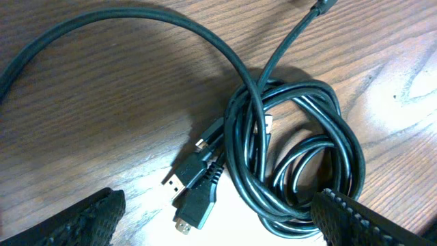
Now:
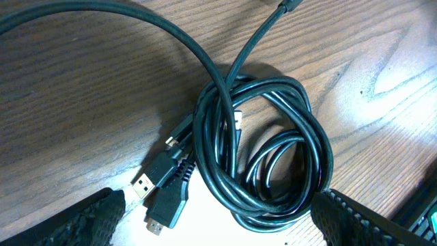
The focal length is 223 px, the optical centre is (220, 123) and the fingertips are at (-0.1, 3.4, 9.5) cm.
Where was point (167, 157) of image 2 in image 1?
[197, 159]
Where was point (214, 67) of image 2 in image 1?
[246, 71]
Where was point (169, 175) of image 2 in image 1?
[199, 177]
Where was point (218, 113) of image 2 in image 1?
[249, 116]
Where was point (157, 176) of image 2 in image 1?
[187, 178]
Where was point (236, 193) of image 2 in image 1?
[265, 197]
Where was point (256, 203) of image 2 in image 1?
[284, 209]
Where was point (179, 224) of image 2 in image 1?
[207, 225]
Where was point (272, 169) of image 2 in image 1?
[300, 174]
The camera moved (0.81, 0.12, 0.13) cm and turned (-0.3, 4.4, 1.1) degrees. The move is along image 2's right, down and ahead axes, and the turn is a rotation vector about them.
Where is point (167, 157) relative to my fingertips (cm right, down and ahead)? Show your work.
In image 1: (197, 159)
Lens distortion: small
With the camera's turn undone = (197, 159) rotated by (0.3, -4.4, -1.1) degrees = (180, 159)
Parallax in x = 180 - 167 = 13 px
Pixels from centre = 180 - 220 = -40 px
Depth = (focal length × move right - pixels from centre × move ahead) / parallax = (223 × 0.81 - (-40) × 0.13) / 13 = (180.63 - (-5.2)) / 13 = 185.83 / 13 = 14.3 cm
Right of the camera = (x - centre x) × depth / focal length = (167 - 220) × 14.3 / 223 = -3.4 cm
Down from the camera = (y - centre y) × depth / focal length = (157 - 123) × 14.3 / 223 = 2.2 cm
From the fingertips = (right, down, depth) - fingertips = (-3.4, 2.2, 14.3) - (-0.1, 3.4, 9.5) = (-3.3, -1.2, 4.8) cm
Would closing now pinch that exact spot? no
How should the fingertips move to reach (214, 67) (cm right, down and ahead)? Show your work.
In image 1: (246, 71)
Lens distortion: small
With the camera's turn undone = (246, 71) rotated by (0.3, -4.4, -1.1) degrees = (228, 70)
Parallax in x = 228 - 214 = 14 px
Pixels from centre = 228 - 220 = 8 px
Depth = (focal length × move right - pixels from centre × move ahead) / parallax = (223 × 0.81 - 8 × 0.13) / 14 = (180.63 - 1.04) / 14 = 179.59 / 14 = 12.8 cm
Right of the camera = (x - centre x) × depth / focal length = (214 - 220) × 12.8 / 223 = -0.3 cm
Down from the camera = (y - centre y) × depth / focal length = (67 - 123) × 12.8 / 223 = -3.2 cm
From the fingertips = (right, down, depth) - fingertips = (-0.3, -3.2, 12.8) - (-0.1, 3.4, 9.5) = (-0.2, -6.6, 3.3) cm
Would closing now pinch that exact spot? no
